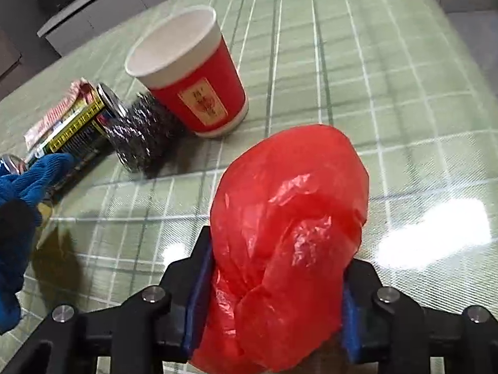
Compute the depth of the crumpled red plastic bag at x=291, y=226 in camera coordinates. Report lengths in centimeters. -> 8.9 centimeters
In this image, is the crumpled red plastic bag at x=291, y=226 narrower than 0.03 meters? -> no
